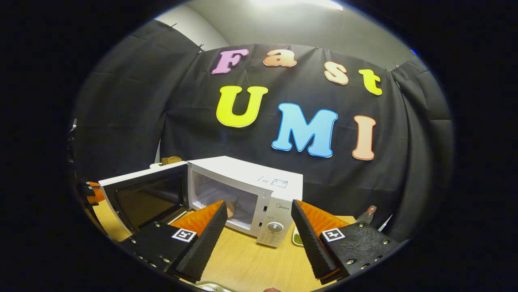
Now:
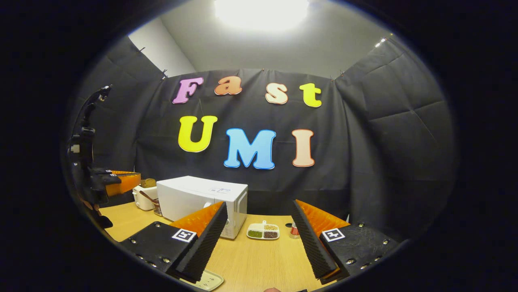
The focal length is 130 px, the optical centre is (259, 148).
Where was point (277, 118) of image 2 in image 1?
[338, 98]
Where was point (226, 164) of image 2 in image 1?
[274, 145]
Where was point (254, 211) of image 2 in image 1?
hidden
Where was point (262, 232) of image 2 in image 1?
hidden
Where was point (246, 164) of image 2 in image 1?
[299, 148]
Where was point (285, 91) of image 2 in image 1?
[344, 72]
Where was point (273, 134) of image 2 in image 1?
[335, 115]
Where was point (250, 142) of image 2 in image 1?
[307, 122]
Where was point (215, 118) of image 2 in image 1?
[265, 89]
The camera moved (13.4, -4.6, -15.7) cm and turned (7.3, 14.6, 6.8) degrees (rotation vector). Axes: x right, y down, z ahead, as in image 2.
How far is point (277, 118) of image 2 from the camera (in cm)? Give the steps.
Same point in image 1: (338, 98)
Lens distortion: too large to triangulate
Depth ≈ 93.2 cm
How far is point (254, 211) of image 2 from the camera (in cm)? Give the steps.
Same point in image 1: hidden, so can't triangulate
Depth ≈ 81.4 cm
